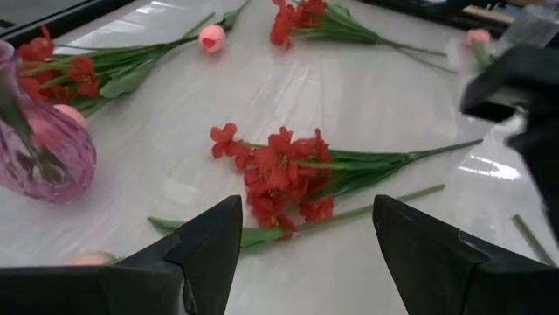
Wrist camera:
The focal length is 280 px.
the purple vase at (44, 150) camera distance ... 18 cm
the red blossom spray at (279, 171) lateral side relative to the gripper ... Left
the purple vase at (44, 150) left-right offset relative to the gripper ... 16 cm to the left
forward reach from fingertips to the red blossom spray at (279, 171) ... 7 cm
